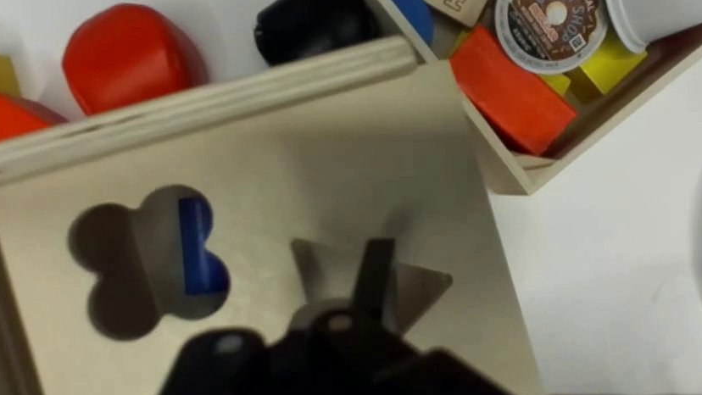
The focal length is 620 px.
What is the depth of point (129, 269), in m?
0.199
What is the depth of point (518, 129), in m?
0.273
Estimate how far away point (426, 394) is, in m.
0.089
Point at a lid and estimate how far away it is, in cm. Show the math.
Location: (551, 16)
Edges: (496, 23), (601, 5)
Apparent size = sqrt((601 - 496)^2 + (23 - 5)^2) = 107 px
Real size: about 4.5 cm
Depth = focal length * real size / apparent size = 620 * 4.5 / 107 = 26.1 cm
